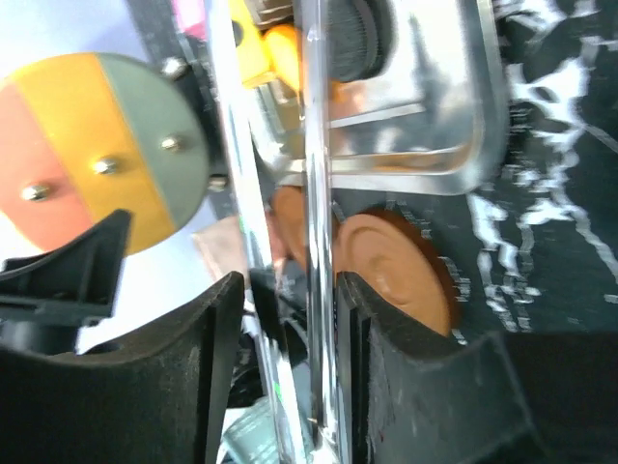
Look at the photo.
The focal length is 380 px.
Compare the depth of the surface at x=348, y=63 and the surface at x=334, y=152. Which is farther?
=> the surface at x=334, y=152
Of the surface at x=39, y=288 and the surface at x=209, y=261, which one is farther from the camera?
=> the surface at x=209, y=261
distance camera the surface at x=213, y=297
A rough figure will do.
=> 11 centimetres
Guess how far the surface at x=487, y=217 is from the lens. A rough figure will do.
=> 19 centimetres
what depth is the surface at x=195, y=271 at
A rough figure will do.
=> 75 centimetres
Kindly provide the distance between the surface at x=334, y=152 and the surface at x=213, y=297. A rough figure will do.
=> 19 centimetres
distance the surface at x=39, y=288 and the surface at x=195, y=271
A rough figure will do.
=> 47 centimetres
